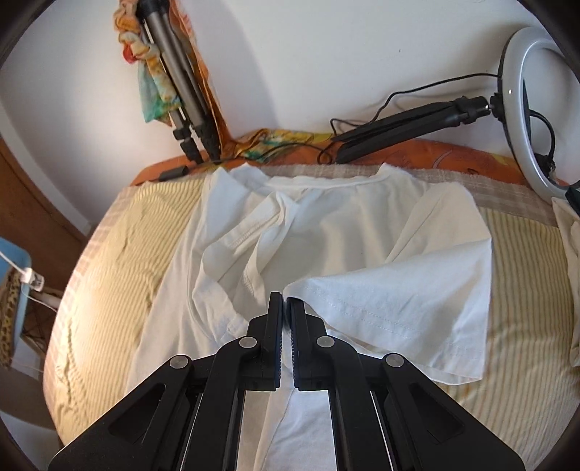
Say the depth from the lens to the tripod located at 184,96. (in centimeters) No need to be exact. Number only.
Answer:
23
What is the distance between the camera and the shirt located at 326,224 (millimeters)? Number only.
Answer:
193
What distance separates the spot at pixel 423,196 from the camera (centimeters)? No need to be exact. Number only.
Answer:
18
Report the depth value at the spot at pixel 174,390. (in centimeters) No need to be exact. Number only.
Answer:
5
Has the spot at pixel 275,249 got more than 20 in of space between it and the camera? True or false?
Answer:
false
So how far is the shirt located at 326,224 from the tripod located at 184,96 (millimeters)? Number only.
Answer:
250
